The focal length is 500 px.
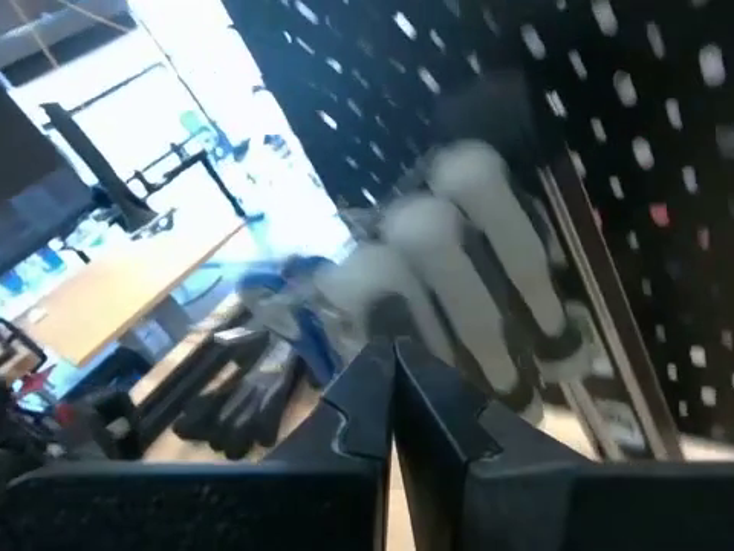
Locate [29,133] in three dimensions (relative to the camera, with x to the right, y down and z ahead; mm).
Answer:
(-2448, -1026, 3531)

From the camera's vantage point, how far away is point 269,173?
494.7 cm

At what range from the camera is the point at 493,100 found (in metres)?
0.17

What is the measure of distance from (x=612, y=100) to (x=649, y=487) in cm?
17.0

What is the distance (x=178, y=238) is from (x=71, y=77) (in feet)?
8.29

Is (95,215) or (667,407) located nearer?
(667,407)

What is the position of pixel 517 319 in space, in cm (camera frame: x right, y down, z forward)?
(5.2, 1.5, 17.3)

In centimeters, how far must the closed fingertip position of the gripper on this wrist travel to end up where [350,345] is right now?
4.2

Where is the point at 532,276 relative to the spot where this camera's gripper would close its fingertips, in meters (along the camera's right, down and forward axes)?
(0.050, -0.017, 0.067)

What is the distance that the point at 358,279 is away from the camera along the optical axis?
0.14 m

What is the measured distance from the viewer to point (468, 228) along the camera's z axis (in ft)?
0.50

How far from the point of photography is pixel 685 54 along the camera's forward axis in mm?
151

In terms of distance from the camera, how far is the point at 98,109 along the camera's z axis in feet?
12.86

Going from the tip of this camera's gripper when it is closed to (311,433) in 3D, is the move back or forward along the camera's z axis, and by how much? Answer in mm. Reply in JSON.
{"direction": "back", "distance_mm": 45}

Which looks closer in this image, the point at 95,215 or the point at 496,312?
the point at 496,312

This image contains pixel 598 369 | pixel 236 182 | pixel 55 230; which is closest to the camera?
pixel 598 369

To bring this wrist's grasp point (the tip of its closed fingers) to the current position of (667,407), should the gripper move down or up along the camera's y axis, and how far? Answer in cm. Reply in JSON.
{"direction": "down", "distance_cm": 4.5}

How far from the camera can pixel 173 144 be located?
428.1 cm

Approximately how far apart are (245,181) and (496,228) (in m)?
4.90

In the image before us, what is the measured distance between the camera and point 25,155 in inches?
137.72

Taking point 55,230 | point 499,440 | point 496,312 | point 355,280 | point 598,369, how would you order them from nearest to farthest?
point 499,440 < point 355,280 < point 496,312 < point 598,369 < point 55,230

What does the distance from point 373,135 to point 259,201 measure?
472.5 cm

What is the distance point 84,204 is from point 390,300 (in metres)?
4.17

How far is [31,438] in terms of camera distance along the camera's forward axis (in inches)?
13.47

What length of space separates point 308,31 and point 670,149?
16.8 cm

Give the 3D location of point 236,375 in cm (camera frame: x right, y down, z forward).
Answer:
(-14.7, 11.2, 55.7)

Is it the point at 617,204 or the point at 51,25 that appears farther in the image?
the point at 51,25
